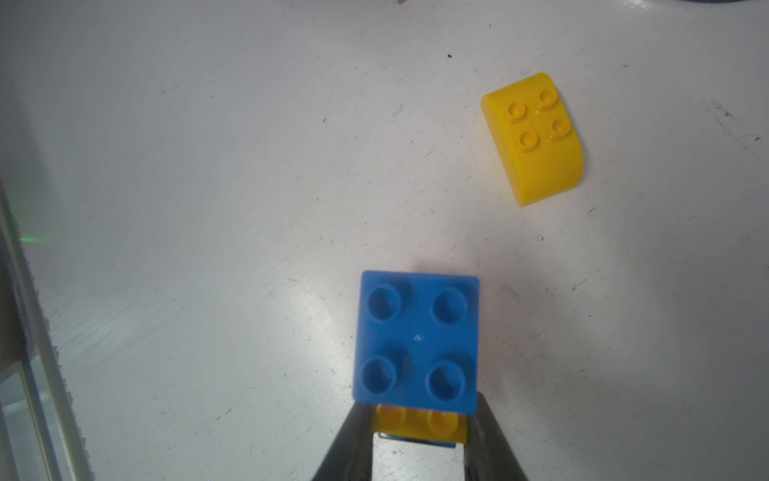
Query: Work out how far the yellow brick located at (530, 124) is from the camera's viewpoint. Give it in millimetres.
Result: 131 millimetres, roughly.
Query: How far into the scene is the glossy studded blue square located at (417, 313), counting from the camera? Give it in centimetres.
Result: Maybe 6.9 centimetres.
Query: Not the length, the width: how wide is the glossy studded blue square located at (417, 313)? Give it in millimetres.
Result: Maybe 31 millimetres.
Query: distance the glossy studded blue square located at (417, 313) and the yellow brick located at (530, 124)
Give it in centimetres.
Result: Close to 11.2 centimetres.
